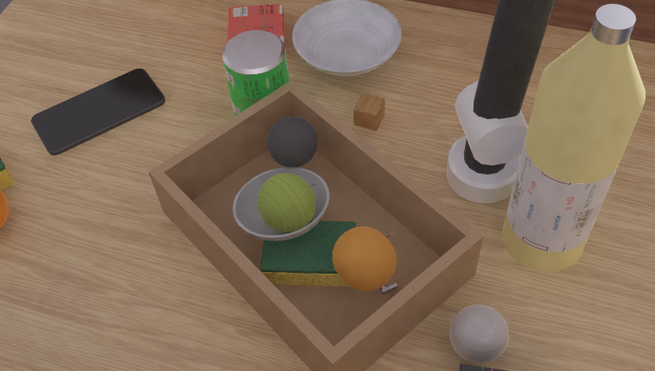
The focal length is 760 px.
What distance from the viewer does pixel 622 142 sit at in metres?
0.652

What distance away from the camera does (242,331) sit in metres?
0.782

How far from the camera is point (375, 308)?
78.8 centimetres

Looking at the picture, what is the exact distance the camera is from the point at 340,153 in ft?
2.861

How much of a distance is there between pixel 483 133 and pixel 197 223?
308 mm

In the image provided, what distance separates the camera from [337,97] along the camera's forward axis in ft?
3.207

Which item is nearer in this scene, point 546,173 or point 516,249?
point 546,173

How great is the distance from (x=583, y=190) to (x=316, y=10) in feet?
1.598

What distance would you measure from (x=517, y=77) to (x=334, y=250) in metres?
0.243

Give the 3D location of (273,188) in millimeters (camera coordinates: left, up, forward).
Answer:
(55, -3, 762)

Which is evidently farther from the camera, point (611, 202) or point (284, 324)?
point (611, 202)

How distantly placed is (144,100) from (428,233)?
1.355ft

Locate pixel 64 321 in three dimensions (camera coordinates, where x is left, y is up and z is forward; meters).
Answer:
(0.277, -0.143, 0.798)

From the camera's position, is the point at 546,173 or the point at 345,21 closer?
the point at 546,173

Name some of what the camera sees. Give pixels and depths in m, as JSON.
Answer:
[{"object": "ball", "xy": [479, 334], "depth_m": 0.711}, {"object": "can", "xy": [254, 67], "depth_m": 0.860}, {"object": "bottle", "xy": [574, 144], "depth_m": 0.648}, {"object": "sponge", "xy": [305, 256], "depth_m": 0.792}]

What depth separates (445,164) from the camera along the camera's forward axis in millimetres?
904

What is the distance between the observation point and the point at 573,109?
0.626 meters

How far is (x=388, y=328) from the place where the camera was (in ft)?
2.373
